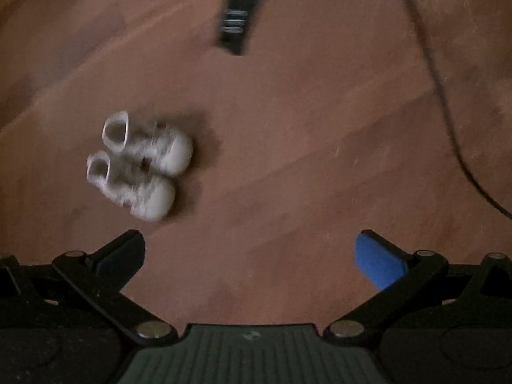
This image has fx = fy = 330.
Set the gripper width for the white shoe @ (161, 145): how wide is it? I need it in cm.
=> around 5.6 centimeters
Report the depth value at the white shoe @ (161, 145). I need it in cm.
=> around 43.2 centimeters
